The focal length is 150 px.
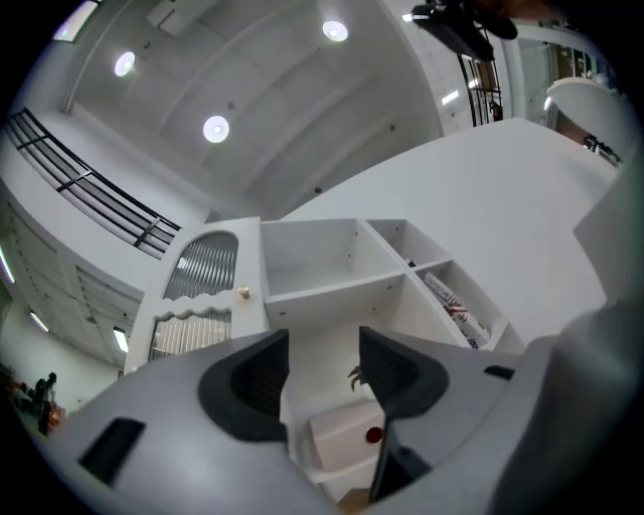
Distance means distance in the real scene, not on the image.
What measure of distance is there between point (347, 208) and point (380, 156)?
13.981ft

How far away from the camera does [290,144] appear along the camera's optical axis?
3.338m

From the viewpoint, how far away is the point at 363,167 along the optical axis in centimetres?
434.9

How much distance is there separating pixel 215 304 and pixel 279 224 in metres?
0.349

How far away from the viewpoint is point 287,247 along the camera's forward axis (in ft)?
1.972

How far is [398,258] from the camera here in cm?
46.0

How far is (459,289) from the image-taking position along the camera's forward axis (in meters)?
0.475

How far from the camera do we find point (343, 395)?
1.116ft

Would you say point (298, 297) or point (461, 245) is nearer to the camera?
point (298, 297)

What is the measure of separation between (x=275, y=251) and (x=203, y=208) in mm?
3418

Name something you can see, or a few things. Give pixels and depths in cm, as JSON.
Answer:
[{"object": "white cabinet door", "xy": [199, 269], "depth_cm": 31.5}, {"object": "small brass knob", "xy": [243, 293], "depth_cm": 26.7}]

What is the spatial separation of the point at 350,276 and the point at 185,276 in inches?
24.25

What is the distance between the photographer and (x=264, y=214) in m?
4.047

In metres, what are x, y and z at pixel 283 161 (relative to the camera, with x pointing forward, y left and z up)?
(3.578, 1.063, 2.546)

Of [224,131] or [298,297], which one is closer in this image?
[298,297]

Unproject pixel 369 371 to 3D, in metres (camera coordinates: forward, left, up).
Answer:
(0.074, -0.027, -0.067)

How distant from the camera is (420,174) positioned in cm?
107.7

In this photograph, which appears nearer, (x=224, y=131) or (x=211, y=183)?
(x=224, y=131)
